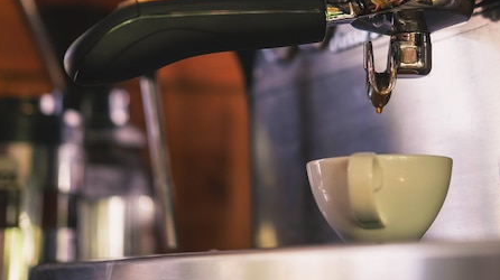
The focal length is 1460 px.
which one is more distant the white ceramic cup seen at (x=380, y=194) or the spot at (x=341, y=92)
The spot at (x=341, y=92)
the camera and the cup handle seen at (x=364, y=188) more than 1700mm apart? True or false?
False
Find the distance between the cup handle seen at (x=364, y=188) and the black portafilter handle seen at (x=192, y=31). No need to be exact.
118mm
